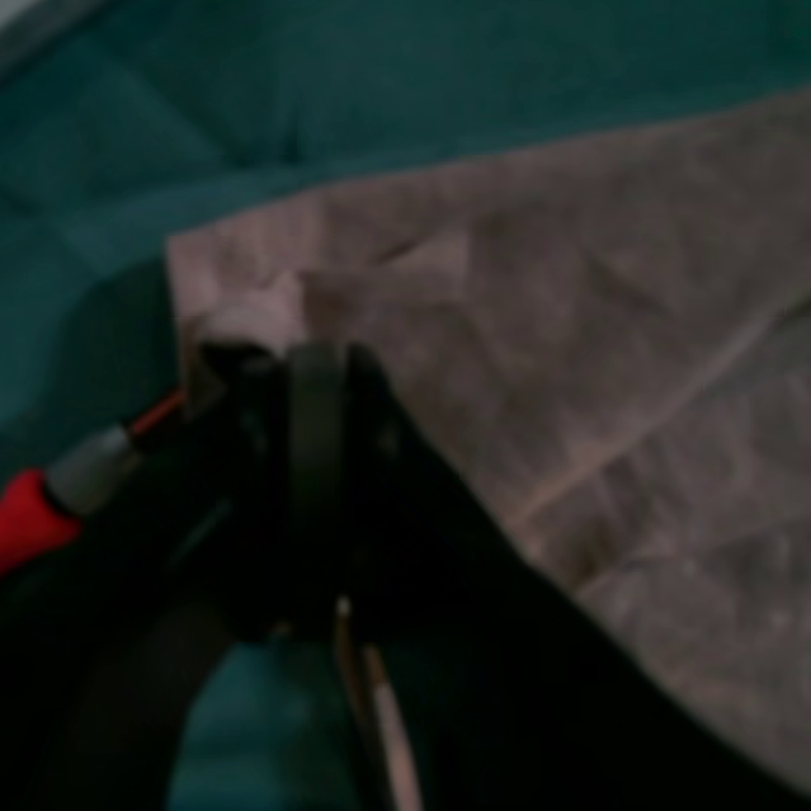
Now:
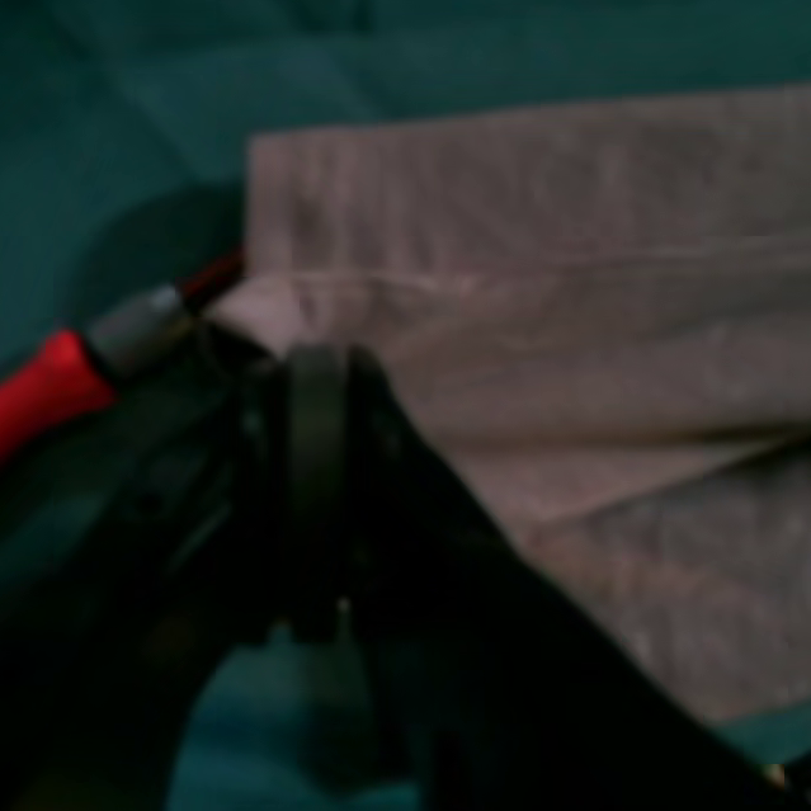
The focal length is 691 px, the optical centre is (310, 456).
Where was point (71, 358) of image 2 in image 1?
[33, 498]
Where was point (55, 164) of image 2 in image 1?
[5, 312]
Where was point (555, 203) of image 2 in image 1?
[503, 322]
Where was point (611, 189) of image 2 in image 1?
[562, 303]
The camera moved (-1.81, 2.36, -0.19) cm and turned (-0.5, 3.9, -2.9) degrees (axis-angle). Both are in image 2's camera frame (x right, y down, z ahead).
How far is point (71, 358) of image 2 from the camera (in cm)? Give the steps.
Same point in image 1: (33, 498)
Lens distortion: small
Corrected for the turn = (33, 498) rotated by (0.5, -3.9, 2.9) degrees = (-25, 477)
Parallax in y = 477 − 358 = 119 px
Pixels from centre = 477 − 456 = 21 px
Depth = (focal length × move down − pixels from centre × move ahead) ÷ parallax = (691 × 2.36 − 21 × (-0.19)) ÷ 119 = (1630.76 − (-3.99)) ÷ 119 = 1634.75 ÷ 119 = 13.7 cm
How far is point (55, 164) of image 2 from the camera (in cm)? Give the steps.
Same point in image 1: (5, 312)
Lens distortion: small
Corrected for the turn = (5, 312) rotated by (0.5, -3.9, 2.9) degrees = (-45, 284)
Parallax in y = 284 − 164 = 120 px
Pixels from centre = 284 − 456 = -172 px
Depth = (focal length × move down − pixels from centre × move ahead) ÷ parallax = (691 × 2.36 − (-172) × (-0.19)) ÷ 120 = (1630.76 − 32.68) ÷ 120 = 1598.08 ÷ 120 = 13.3 cm
